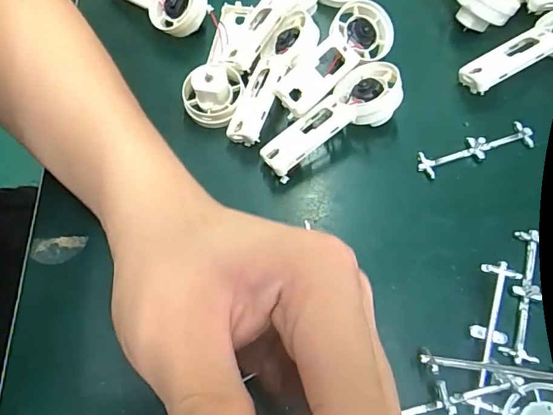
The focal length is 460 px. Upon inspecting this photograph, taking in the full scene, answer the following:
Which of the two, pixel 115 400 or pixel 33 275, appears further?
pixel 33 275

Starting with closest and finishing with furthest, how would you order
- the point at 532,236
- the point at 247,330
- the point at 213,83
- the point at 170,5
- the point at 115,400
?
the point at 247,330 → the point at 115,400 → the point at 532,236 → the point at 213,83 → the point at 170,5

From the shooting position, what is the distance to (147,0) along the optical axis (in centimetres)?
31.6

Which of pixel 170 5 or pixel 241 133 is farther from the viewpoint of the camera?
pixel 170 5

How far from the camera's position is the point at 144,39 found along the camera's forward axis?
0.33 metres

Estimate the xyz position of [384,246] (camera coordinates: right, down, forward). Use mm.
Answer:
(60, 22, 255)

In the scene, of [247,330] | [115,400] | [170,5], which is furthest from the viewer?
[170,5]

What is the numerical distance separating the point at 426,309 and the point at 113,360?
0.16m

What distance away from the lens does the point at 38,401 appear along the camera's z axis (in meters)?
0.22

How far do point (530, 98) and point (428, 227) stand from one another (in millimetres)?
113

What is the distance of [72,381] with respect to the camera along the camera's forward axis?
0.23m

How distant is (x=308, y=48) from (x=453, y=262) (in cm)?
14.9

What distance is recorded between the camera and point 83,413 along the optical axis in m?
0.22

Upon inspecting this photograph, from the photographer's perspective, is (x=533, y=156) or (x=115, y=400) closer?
(x=115, y=400)

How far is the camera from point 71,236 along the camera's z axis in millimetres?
262

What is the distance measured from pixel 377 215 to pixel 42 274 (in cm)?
19.1

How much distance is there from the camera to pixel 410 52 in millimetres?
314

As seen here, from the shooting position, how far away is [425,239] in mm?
254

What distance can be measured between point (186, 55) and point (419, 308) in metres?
0.22

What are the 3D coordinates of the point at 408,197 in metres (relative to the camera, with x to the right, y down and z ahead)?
(0.077, -0.006, 0.267)

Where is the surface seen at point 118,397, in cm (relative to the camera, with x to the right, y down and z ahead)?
(-7.7, 9.3, 22.4)

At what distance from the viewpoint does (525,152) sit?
27.4cm

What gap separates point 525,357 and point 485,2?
21.2cm
